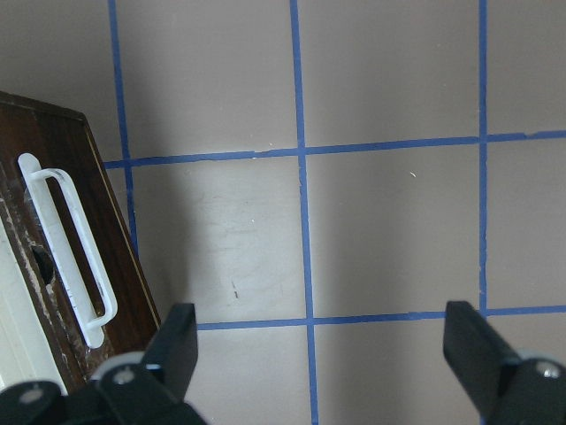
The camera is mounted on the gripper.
Pixel (322, 43) is how far from pixel (392, 263)?
A. 53.3 cm B. 30.2 cm
-> B
How far is pixel (303, 212) to pixel (330, 69)?
A. 18.7 cm B. 37.6 cm C. 151.7 cm D. 75.5 cm
-> A
please estimate depth for pixel (392, 263)
A. 108.1 cm B. 29.0 cm C. 208.5 cm D. 56.0 cm
-> D
